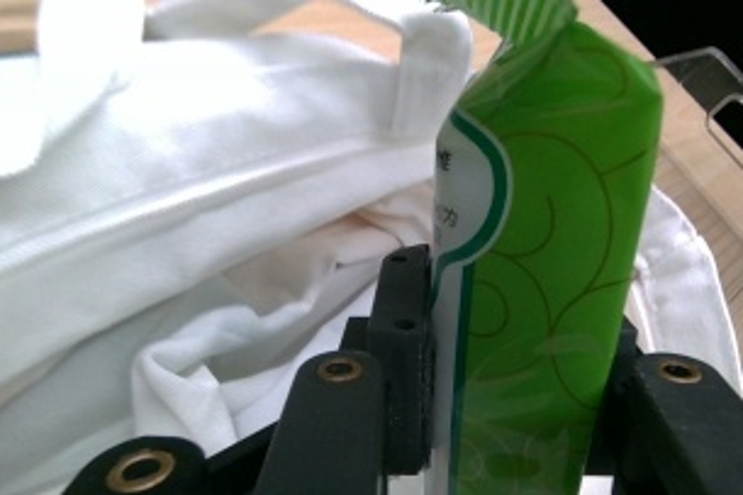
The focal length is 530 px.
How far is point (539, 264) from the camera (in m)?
0.07
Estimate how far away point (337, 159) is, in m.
0.18
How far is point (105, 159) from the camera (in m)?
0.14
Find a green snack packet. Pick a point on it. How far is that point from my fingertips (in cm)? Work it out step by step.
Where the fingertips would meet: pixel (490, 302), depth ≈ 11.2 cm
Green snack packet: pixel (549, 135), depth ≈ 6.6 cm
Ahead = object depth − fingertip depth = 6.6 − 11.2 = -4.6 cm
Right of the fingertips ≈ 0.3 cm
Down from the fingertips ≈ -2.2 cm
Distance = √(ahead² + right² + down²) = √((-4.6)² + 0.3² + (-2.2)²) = 5.1 cm
